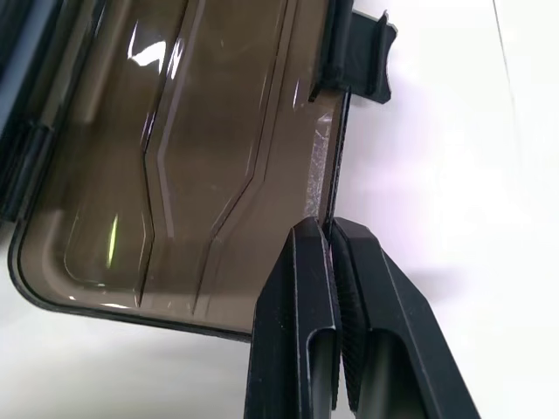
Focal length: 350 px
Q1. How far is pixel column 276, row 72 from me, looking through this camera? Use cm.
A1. 13 centimetres

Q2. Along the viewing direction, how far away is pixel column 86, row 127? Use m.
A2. 0.12 metres

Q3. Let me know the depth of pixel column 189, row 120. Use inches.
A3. 5 inches

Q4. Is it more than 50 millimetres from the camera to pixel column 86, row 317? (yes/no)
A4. Yes

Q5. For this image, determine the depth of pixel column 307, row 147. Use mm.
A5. 123 millimetres

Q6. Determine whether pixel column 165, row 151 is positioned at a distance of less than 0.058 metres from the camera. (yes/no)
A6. No

